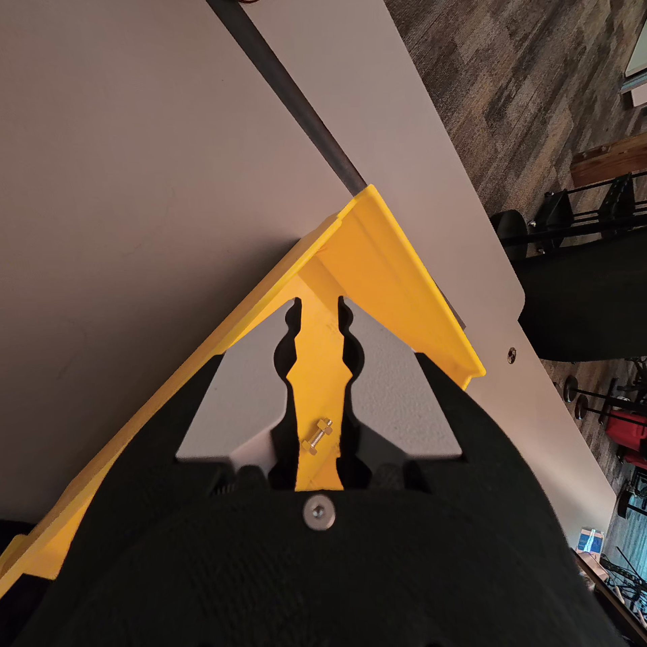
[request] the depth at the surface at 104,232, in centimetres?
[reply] about 18.9 centimetres
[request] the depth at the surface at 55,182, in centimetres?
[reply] about 17.4 centimetres
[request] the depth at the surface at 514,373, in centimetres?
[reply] about 57.6 centimetres
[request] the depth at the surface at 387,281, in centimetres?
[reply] about 23.8 centimetres
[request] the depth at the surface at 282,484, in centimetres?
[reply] about 26.0 centimetres
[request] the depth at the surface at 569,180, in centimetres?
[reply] about 212.1 centimetres
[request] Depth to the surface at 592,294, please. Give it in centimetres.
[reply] about 58.9 centimetres
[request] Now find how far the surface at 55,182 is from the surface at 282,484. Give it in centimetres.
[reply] about 29.1 centimetres
